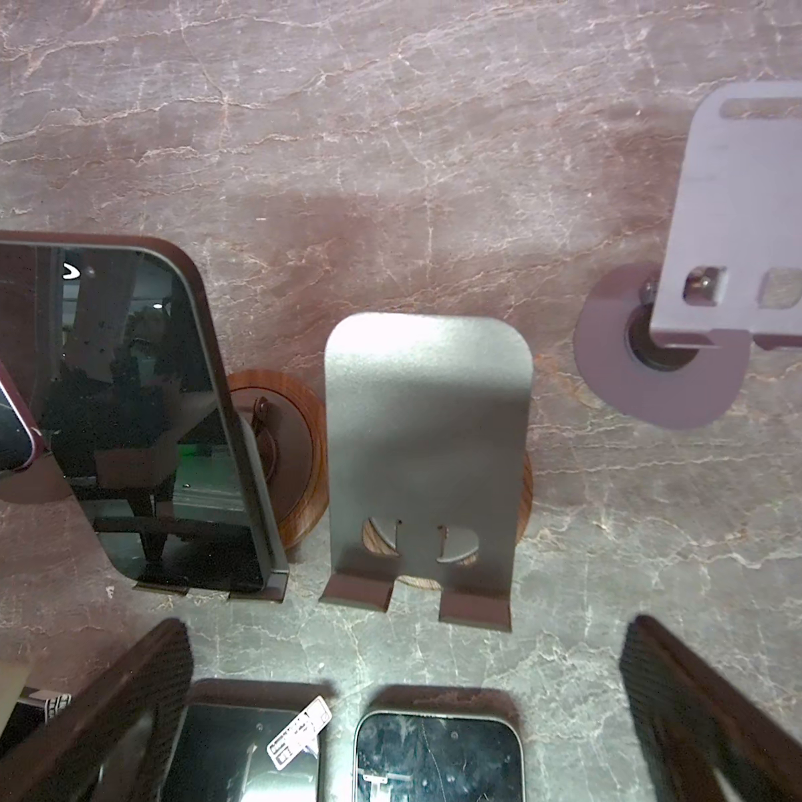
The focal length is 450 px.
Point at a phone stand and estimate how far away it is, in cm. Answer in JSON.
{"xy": [428, 379], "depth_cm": 14.6}
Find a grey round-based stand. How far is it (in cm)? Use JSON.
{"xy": [663, 388], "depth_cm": 22.7}
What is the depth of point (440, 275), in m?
0.258
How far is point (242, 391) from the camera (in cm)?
24.3
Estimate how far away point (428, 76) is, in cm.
29.7
